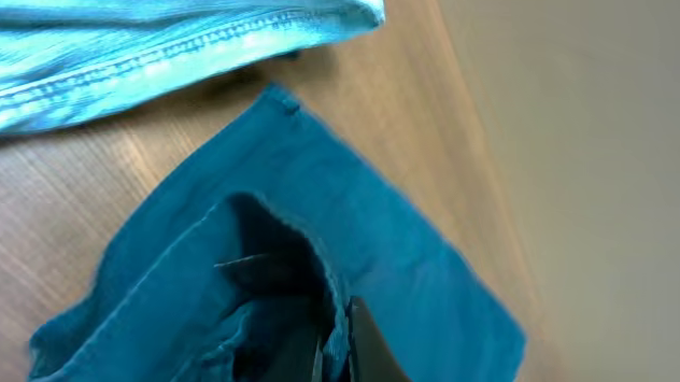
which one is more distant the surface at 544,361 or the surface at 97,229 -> surface at 544,361
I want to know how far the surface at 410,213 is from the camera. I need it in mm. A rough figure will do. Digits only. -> 335
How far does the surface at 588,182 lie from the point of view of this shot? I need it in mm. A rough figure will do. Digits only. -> 413
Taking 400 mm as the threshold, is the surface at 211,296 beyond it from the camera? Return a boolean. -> false
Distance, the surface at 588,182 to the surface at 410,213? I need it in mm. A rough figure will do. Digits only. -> 243
